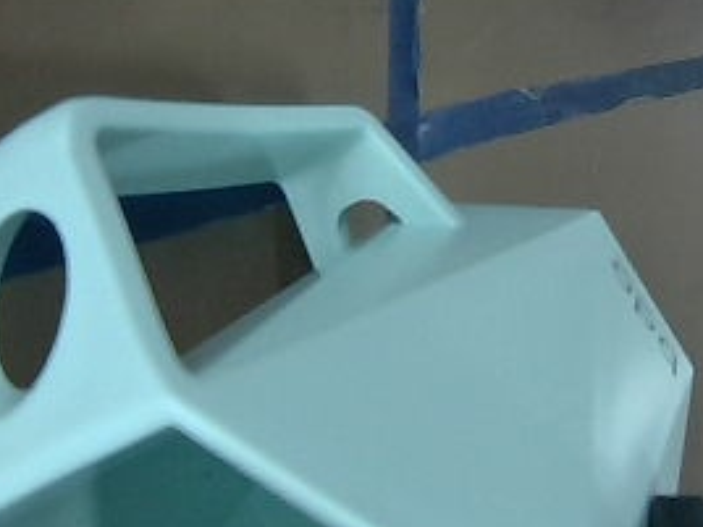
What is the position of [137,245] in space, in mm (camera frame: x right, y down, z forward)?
(-31, -3, 183)

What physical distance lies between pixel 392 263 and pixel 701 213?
226 millimetres

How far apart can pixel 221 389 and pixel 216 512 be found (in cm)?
7.9

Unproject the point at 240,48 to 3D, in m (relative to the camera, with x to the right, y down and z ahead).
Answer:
(-0.018, -0.034, 0.194)

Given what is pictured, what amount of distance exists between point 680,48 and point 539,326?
199 millimetres

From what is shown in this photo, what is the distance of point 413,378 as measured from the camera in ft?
0.446

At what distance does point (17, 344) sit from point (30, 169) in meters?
0.031

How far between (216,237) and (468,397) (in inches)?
2.73

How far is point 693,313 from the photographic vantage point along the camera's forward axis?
0.377m

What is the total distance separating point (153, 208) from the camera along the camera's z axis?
18.4 cm

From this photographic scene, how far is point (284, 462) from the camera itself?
0.117 metres

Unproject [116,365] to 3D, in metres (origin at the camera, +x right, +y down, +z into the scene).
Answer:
(-0.022, 0.010, 0.122)

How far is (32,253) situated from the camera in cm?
16.1

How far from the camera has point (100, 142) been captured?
147 millimetres

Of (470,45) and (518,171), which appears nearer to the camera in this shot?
(470,45)

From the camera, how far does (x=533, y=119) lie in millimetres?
273

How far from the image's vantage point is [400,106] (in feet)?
0.757

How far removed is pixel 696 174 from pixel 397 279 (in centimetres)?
22.6

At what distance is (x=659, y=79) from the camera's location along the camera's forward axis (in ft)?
1.072
